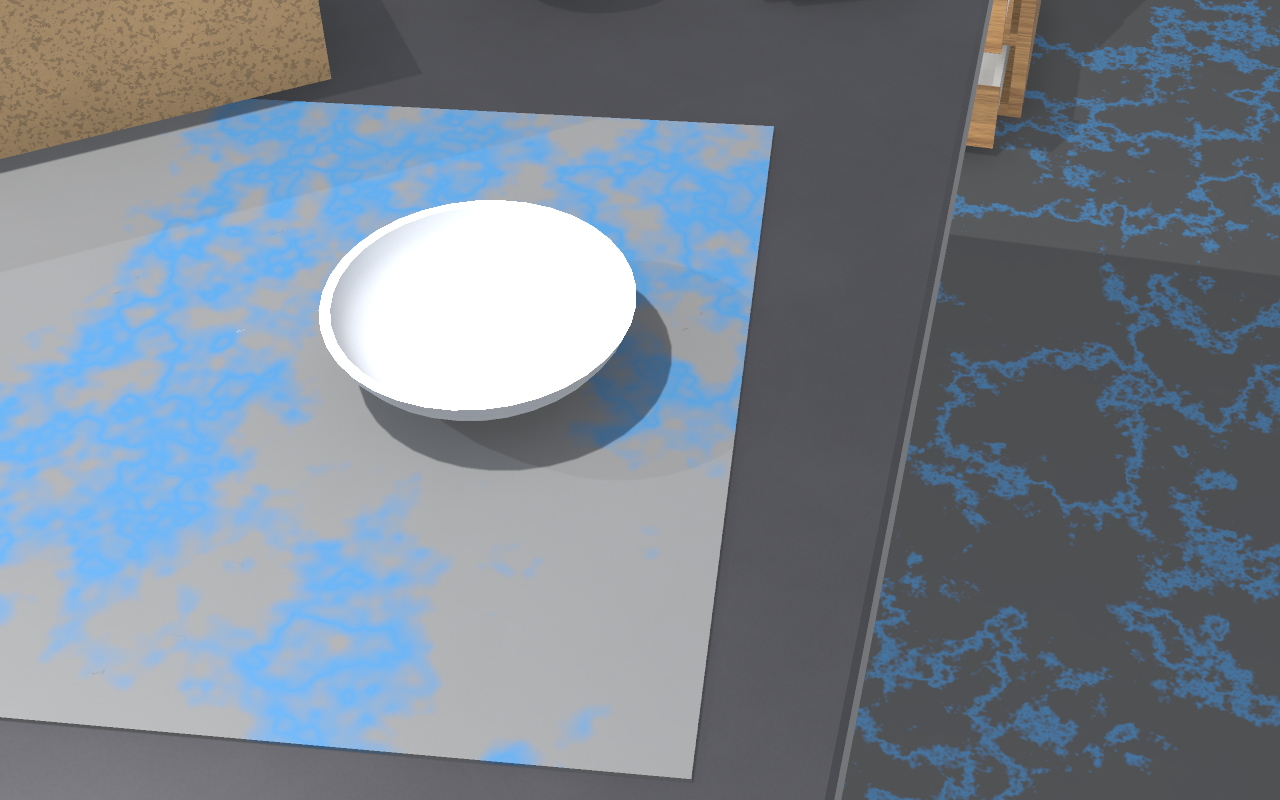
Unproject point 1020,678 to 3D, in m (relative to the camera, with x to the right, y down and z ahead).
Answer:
(0.317, 0.232, 1.594)

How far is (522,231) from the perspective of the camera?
0.55m

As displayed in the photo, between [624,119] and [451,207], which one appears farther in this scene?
[624,119]

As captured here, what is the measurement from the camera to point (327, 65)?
2.050 ft

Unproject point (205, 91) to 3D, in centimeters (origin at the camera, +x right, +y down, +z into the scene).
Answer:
(-13.9, -9.9, 61.4)

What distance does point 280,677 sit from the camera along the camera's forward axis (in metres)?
0.45

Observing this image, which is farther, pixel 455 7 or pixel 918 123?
pixel 455 7

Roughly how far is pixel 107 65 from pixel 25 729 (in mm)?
236

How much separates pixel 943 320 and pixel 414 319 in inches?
56.16

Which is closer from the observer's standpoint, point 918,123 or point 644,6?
point 918,123

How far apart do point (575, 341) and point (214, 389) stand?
0.10m

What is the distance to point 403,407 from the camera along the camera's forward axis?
1.617ft

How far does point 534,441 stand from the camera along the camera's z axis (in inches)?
19.94

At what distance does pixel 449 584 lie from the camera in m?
0.47

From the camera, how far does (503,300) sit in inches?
21.31

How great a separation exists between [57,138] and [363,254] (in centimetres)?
13.6

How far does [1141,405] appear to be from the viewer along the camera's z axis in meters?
1.82
